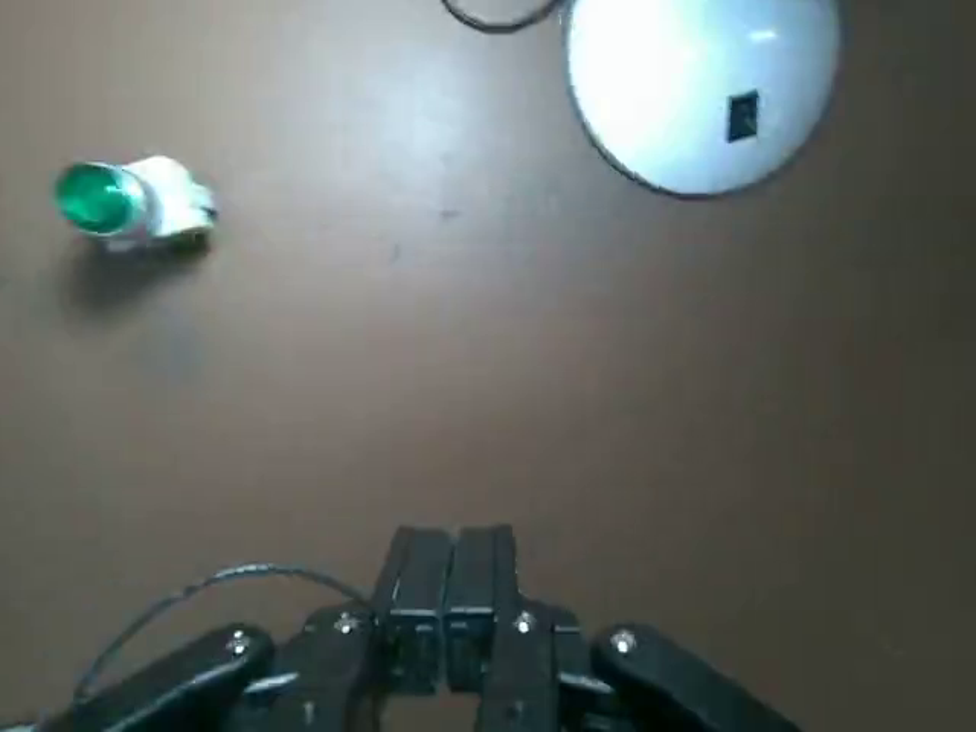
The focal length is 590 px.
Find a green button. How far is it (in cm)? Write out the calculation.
Location: (99, 197)
Endpoints: (99, 165), (99, 234)
Size in the image = 234 - 165 = 69 px
Actual size: about 2.5 cm
Distance from the camera = focal length * actual size / size in the image = 590 * 2.5 / 69 = 21.4 cm
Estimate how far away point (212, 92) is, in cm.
27.6
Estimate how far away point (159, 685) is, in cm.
8.3
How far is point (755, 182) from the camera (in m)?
0.31
